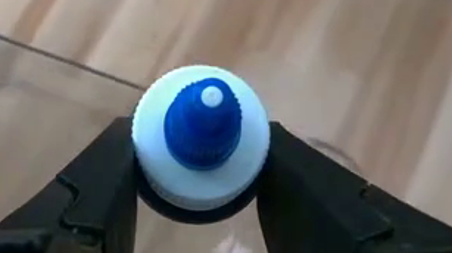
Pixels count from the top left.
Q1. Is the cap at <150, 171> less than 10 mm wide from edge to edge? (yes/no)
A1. no

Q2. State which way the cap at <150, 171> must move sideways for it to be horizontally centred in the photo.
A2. right

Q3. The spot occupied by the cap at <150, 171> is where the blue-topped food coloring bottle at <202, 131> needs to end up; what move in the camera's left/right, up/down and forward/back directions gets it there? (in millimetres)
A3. left by 9, down by 9, forward by 9

